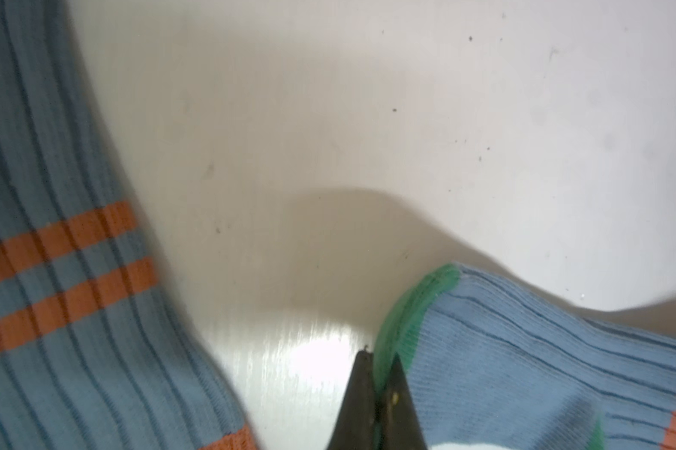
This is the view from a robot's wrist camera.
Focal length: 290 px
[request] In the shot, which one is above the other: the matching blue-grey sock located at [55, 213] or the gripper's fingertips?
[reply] the matching blue-grey sock located at [55, 213]
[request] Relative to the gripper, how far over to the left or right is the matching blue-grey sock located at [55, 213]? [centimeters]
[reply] 10.5 cm to the left
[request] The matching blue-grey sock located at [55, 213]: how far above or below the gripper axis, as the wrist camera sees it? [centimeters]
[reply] 4.3 cm up
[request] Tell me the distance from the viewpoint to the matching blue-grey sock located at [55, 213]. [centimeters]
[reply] 9.3 cm
